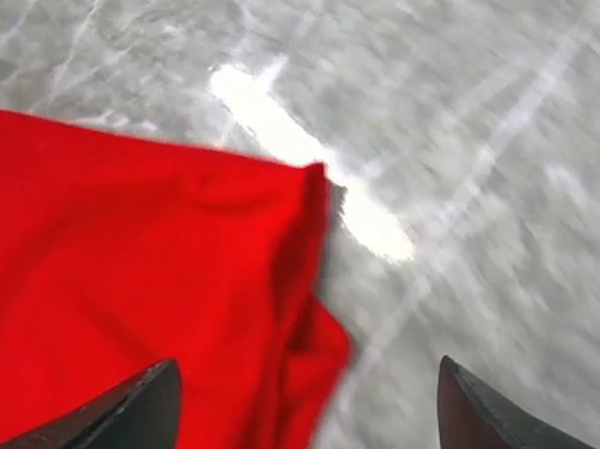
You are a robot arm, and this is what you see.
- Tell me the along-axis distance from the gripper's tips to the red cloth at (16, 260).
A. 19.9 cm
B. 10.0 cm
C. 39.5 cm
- B
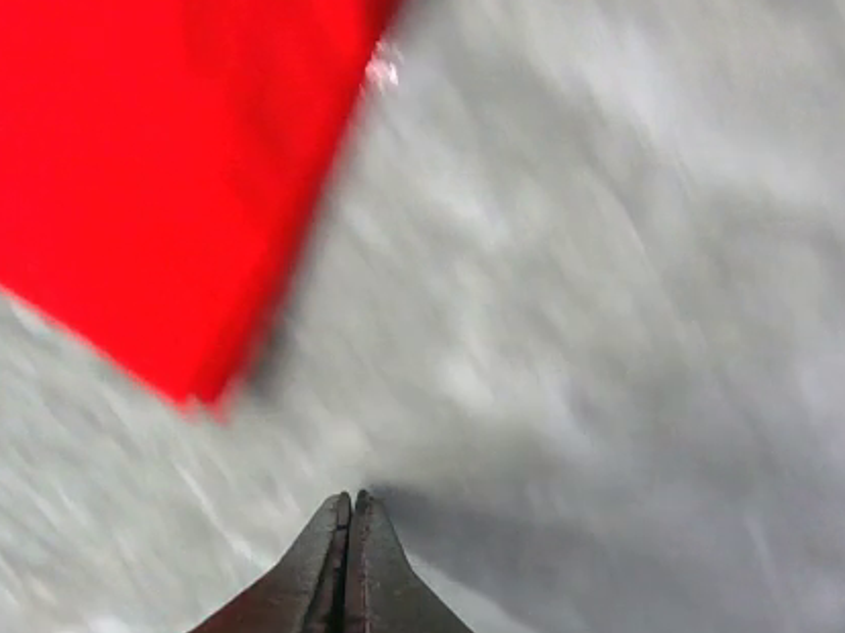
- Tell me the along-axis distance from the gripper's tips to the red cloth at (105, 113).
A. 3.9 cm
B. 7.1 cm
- A
